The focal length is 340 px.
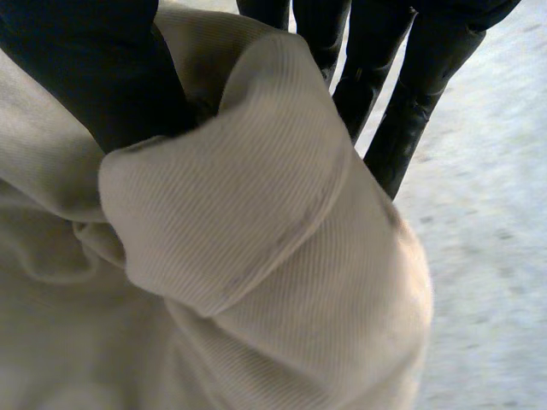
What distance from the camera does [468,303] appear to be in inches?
17.78

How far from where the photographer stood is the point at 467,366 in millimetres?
419

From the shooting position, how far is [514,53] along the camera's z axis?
0.636 meters

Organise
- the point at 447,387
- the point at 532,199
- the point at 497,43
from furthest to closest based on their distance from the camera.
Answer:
the point at 497,43, the point at 532,199, the point at 447,387

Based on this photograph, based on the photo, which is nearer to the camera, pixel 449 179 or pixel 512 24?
pixel 449 179

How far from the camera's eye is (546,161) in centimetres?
53.0

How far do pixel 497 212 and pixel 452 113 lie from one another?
7.69 inches

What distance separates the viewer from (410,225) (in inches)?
20.10

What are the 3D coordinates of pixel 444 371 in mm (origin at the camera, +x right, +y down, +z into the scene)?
(219, 213, 419)

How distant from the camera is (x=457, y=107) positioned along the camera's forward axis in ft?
1.951

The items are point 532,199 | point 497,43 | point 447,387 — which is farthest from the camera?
point 497,43

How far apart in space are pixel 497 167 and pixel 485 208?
0.079m

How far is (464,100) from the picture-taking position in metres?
0.598

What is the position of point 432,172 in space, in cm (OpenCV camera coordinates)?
(26.3, -4.9, 54.7)

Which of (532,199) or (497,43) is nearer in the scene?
(532,199)

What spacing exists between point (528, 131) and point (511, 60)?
0.553 ft

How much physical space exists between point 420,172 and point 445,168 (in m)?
0.041

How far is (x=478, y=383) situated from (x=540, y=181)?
1.053 feet

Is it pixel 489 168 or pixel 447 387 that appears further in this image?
pixel 489 168

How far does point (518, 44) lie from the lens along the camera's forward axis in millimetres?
645

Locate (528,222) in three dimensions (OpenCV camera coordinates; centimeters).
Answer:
(38.0, 3.0, 49.0)

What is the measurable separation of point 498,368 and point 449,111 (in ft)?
1.347

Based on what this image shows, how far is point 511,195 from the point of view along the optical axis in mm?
512
